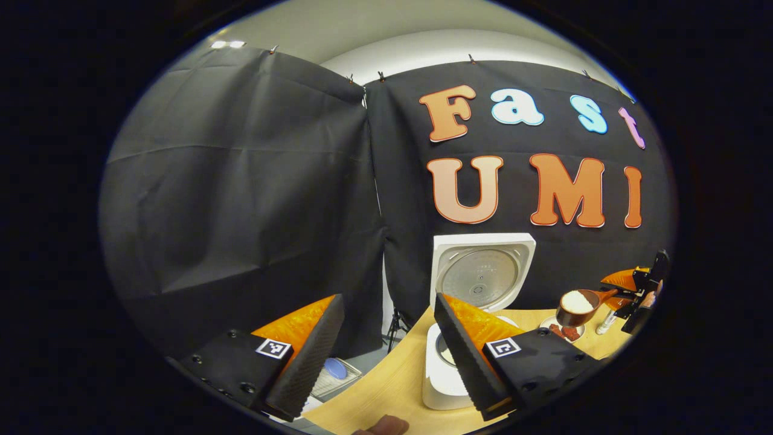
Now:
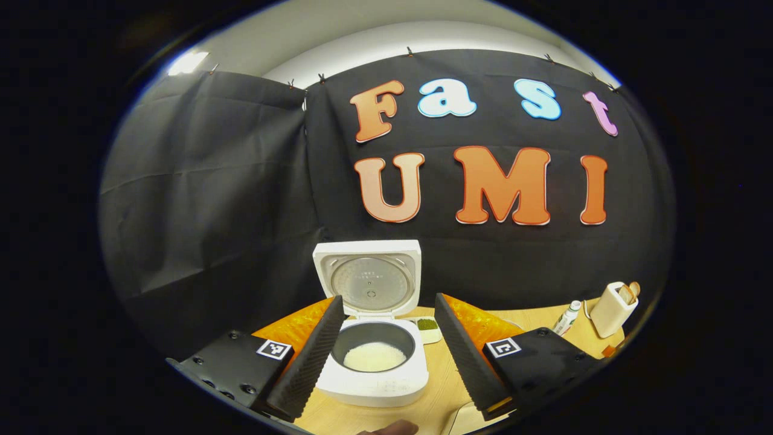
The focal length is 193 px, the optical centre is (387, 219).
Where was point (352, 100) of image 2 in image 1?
[422, 100]
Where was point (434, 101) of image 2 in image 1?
[506, 109]
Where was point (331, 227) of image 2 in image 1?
[393, 227]
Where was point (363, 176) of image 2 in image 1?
[436, 175]
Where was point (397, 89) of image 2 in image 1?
[469, 94]
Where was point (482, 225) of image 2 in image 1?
[552, 227]
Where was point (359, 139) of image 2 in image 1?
[433, 138]
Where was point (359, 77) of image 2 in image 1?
[424, 79]
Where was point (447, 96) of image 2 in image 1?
[517, 105]
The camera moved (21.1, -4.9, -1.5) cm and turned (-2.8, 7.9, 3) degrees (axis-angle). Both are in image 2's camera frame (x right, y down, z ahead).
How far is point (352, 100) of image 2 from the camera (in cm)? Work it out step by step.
In image 1: (422, 100)
Lens distortion: too large to triangulate
Depth ~ 81.1 cm
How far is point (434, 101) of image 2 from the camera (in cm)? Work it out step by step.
In image 1: (506, 109)
Lens distortion: too large to triangulate
Depth ~ 63.1 cm
